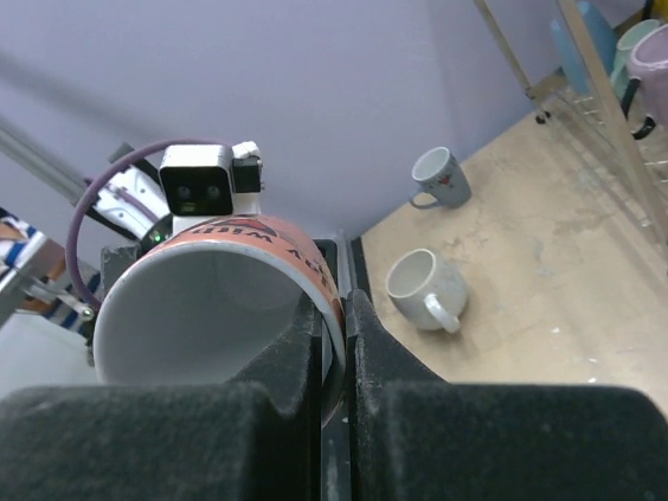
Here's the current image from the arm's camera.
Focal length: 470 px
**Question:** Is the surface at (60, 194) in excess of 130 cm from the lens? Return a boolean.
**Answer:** False

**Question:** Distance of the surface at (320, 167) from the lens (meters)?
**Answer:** Around 0.874 m.

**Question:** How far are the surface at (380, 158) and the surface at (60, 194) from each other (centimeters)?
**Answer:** Around 62.2 cm.

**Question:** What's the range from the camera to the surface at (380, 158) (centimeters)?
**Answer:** Around 86.5 cm.

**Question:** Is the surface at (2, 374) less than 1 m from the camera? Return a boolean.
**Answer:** False

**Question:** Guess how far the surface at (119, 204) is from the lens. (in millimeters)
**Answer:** Around 498 mm.

